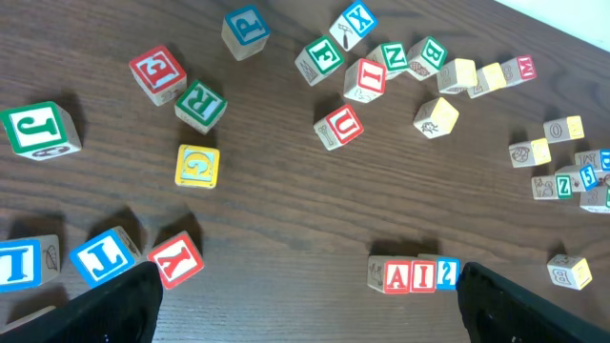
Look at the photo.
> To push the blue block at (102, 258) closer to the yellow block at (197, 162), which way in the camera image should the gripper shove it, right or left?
right
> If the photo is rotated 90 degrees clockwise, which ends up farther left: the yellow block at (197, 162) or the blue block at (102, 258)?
the blue block
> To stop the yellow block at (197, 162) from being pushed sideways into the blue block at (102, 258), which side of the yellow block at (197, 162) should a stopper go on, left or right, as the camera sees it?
left
